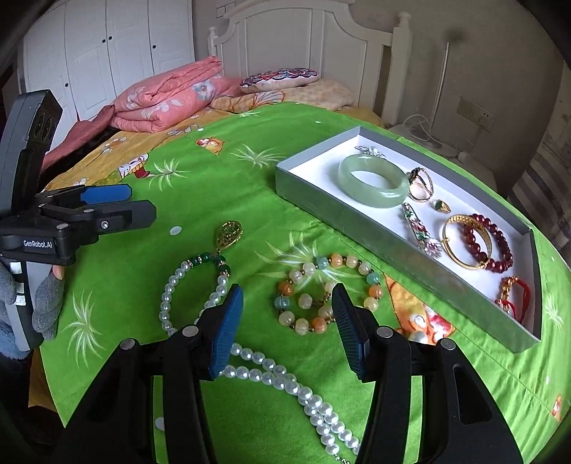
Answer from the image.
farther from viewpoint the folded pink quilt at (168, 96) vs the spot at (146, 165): folded pink quilt at (168, 96)
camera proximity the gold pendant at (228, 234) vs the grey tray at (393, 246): grey tray
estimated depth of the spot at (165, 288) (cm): 13.6
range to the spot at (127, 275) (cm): 14.7
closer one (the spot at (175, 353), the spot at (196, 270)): spot at (175, 353)
